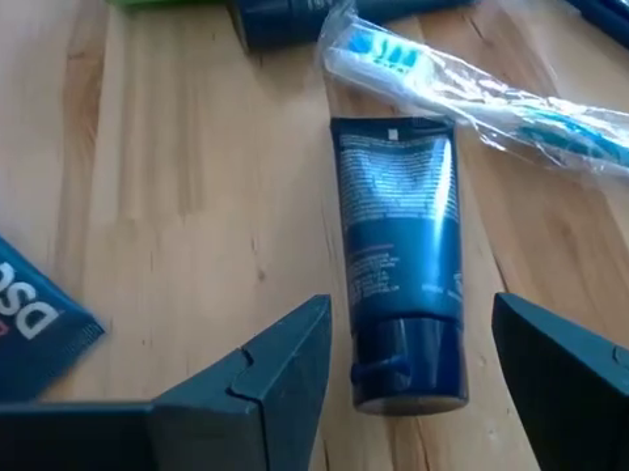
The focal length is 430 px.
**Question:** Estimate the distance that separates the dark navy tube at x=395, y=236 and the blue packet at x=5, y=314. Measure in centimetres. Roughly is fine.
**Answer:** Measured in 3D, the distance from the dark navy tube at x=395, y=236 to the blue packet at x=5, y=314 is 11 cm.

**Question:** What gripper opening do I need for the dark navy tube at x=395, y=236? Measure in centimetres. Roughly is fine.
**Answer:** The dark navy tube at x=395, y=236 measures 3 cm across.

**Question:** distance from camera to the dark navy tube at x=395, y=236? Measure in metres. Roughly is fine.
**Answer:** The distance from the camera to the dark navy tube at x=395, y=236 is 0.12 m.

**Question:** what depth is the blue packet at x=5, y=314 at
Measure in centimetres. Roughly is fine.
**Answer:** The distance from the camera to the blue packet at x=5, y=314 is 12 cm.

